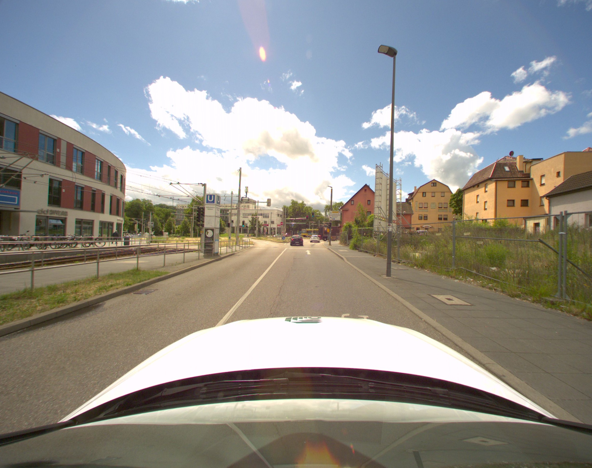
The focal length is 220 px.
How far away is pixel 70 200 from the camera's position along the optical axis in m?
23.8

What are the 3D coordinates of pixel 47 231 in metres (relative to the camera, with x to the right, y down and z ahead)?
(-24.70, -0.13, 21.66)

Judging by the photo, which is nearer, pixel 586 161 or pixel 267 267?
pixel 267 267

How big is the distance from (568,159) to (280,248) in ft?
135

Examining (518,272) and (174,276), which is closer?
(518,272)

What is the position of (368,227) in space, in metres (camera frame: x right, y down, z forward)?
(9.35, -0.72, 30.18)

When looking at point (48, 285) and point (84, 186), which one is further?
point (84, 186)

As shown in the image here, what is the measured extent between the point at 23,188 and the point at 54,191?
299 cm

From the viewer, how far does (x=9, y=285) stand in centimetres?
529

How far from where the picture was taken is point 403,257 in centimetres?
1166

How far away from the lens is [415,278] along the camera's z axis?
7507 mm

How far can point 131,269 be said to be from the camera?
7.81m

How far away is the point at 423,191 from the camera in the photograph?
5961 centimetres

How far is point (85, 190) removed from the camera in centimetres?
2578

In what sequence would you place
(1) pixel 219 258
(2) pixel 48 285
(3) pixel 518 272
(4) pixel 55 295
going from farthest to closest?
(1) pixel 219 258
(3) pixel 518 272
(2) pixel 48 285
(4) pixel 55 295

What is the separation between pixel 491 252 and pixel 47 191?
34513 mm

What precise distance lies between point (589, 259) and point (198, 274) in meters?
13.0

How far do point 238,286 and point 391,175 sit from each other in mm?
6403

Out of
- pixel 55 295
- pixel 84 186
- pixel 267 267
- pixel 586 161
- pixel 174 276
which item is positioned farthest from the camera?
pixel 586 161

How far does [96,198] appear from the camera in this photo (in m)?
27.8

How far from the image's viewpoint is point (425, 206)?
2347 inches

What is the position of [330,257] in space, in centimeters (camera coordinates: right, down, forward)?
(200, 159, 1452)

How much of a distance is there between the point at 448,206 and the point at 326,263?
60.7 m
